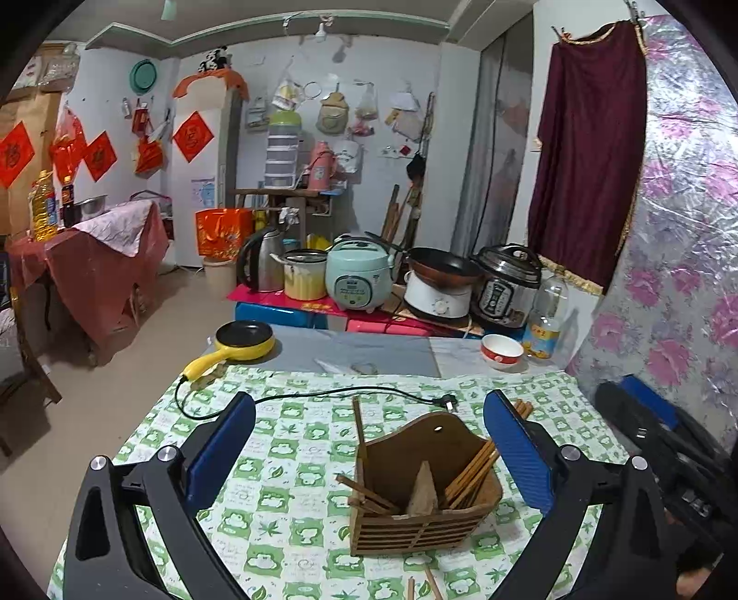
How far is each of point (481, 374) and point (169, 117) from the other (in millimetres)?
3139

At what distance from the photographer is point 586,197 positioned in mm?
654

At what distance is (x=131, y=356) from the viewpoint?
45.06 inches

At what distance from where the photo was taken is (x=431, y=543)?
250mm

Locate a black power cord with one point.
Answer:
(309,394)

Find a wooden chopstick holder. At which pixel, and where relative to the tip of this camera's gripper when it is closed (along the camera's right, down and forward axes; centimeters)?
[415, 499], offset (4.6, 15.4, 11.5)

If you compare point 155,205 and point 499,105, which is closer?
point 155,205

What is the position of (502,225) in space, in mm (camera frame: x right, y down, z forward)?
(1017, -684, 1955)

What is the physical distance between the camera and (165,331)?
4.595 feet

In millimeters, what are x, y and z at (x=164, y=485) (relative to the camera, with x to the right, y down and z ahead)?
(-54, 45, 49)

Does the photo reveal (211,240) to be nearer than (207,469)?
No

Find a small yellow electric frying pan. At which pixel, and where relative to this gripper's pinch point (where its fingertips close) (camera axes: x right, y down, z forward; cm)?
(245, 342), offset (-29.5, 3.0, 49.0)

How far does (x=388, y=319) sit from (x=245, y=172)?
2.07 metres

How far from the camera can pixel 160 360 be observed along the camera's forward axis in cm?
117.4

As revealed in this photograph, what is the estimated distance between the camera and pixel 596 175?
23.08 inches

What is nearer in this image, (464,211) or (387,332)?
(387,332)

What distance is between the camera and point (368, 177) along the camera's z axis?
84.99 inches

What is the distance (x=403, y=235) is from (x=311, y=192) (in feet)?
2.78

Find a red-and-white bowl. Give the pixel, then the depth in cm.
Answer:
(502, 351), 69.0 cm

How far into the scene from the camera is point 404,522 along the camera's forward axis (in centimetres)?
21.5

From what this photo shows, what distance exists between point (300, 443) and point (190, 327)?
1459mm
